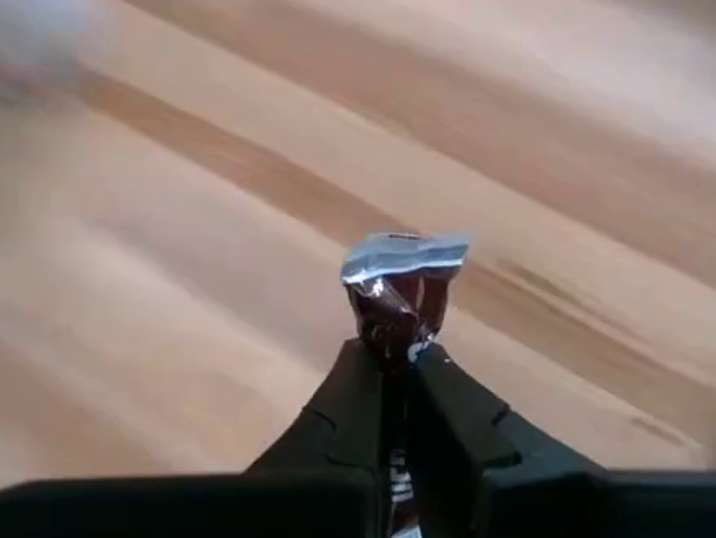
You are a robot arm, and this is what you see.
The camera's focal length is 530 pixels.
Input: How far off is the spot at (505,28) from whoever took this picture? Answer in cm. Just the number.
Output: 18.6
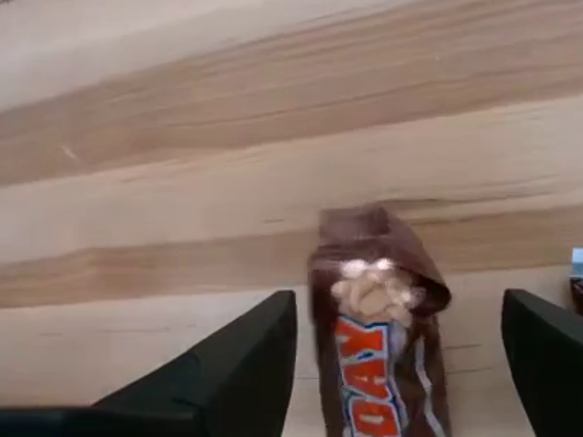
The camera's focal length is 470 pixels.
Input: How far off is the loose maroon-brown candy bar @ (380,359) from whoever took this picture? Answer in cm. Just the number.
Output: 9.7
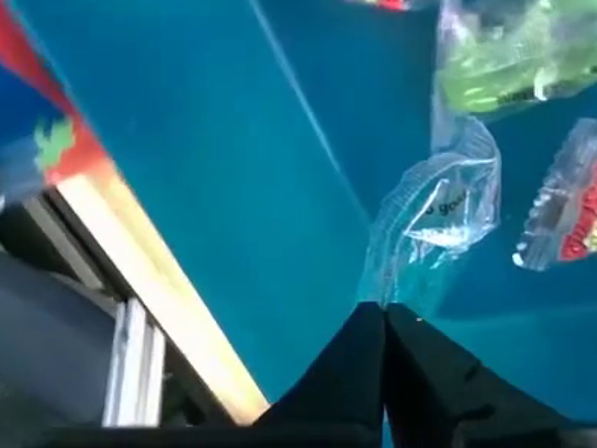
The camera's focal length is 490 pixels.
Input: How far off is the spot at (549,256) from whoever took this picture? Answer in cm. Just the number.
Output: 11.9
